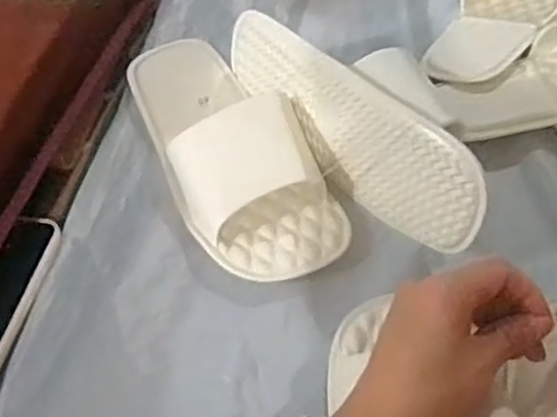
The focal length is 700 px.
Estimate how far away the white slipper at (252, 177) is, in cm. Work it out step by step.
Edge pixels: (176, 41), (296, 280)
Physical span across the line of sight ≈ 21.4 cm
Span in pixels = √((296 - 176)² + (280 - 41)²) = 267 px
Depth = focal length · physical span / span in pixels = 700 · 21.4 / 267 = 56.1 cm
